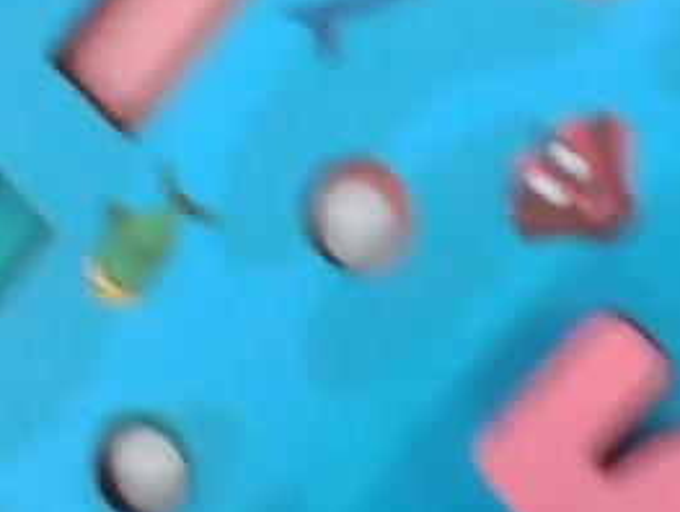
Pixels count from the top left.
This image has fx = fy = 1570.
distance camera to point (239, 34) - 17.9 centimetres
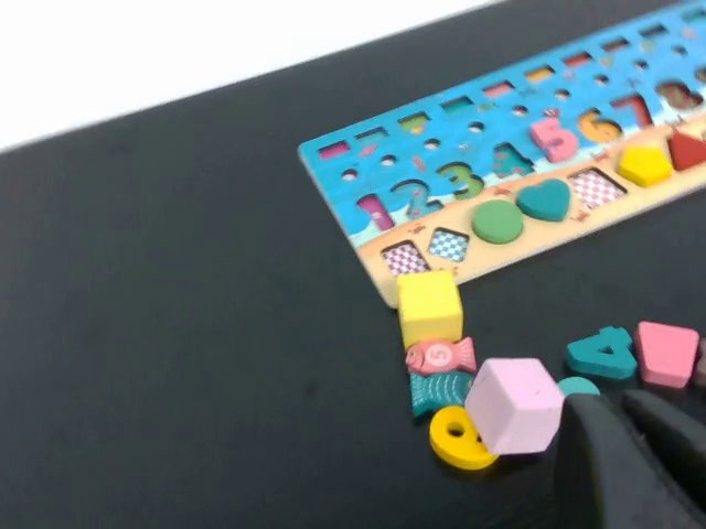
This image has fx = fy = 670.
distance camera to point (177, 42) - 56.3 centimetres
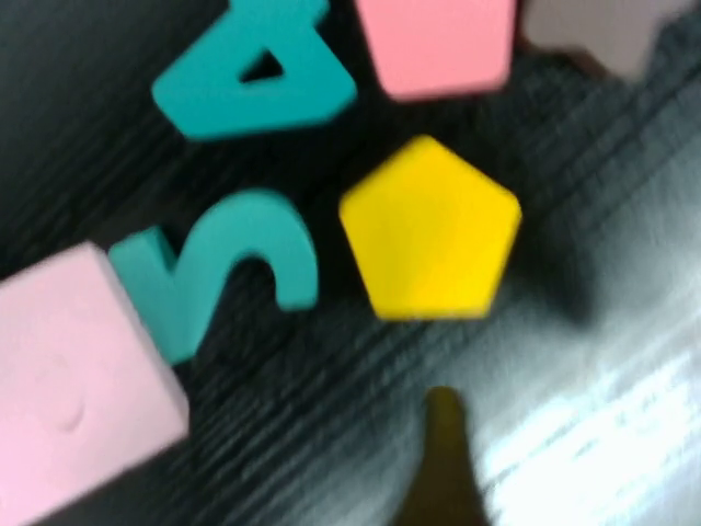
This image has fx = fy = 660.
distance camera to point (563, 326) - 13.4 centimetres
